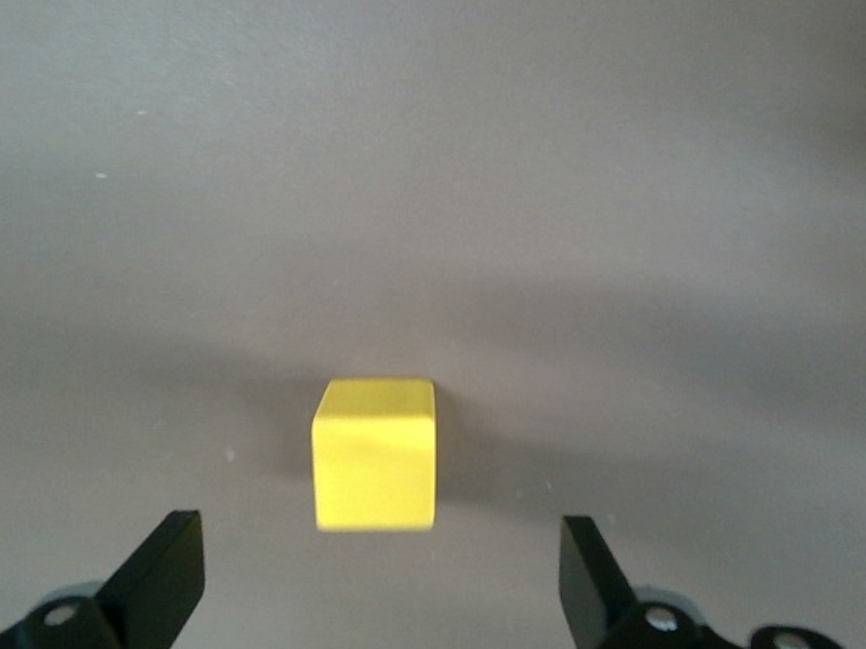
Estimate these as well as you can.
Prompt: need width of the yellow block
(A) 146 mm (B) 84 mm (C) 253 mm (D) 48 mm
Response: D

